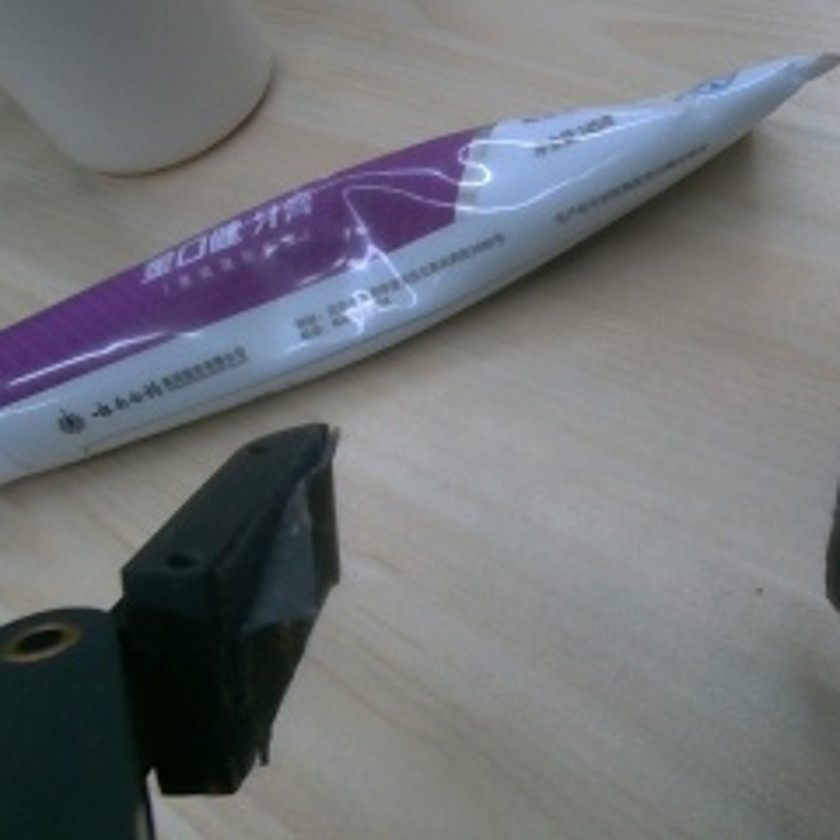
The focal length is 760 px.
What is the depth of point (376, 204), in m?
0.15
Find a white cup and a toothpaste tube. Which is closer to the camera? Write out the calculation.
White cup: pixel (134, 75), depth ≈ 19.5 cm
Toothpaste tube: pixel (351, 260), depth ≈ 15.5 cm
Comparison: 15.5 < 19.5
Answer: toothpaste tube
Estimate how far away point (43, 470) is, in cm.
16.0
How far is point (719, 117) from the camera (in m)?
0.14
